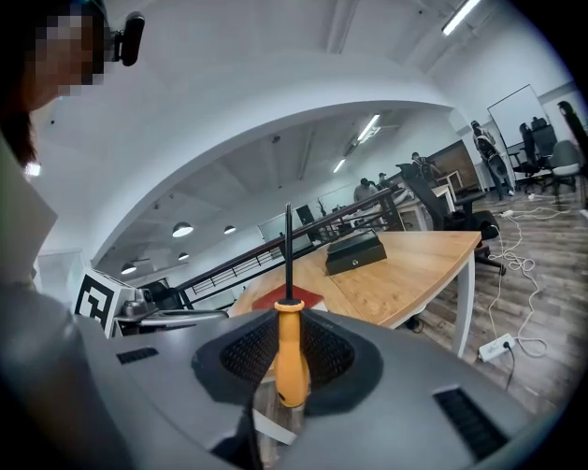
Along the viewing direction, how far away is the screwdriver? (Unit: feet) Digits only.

0.3

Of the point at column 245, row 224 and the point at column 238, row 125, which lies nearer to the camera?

point at column 238, row 125

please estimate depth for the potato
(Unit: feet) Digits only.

not visible

